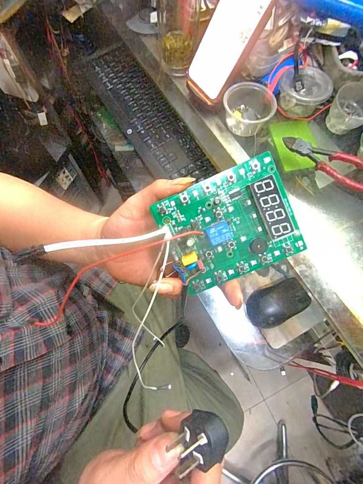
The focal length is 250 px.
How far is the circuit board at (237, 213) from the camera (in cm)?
21.8
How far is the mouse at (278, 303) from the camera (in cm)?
42.3
